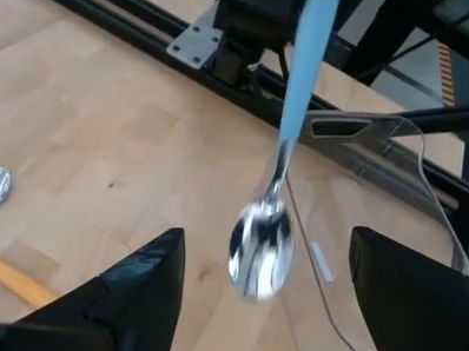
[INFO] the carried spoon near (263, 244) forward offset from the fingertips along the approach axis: 0.04 m.
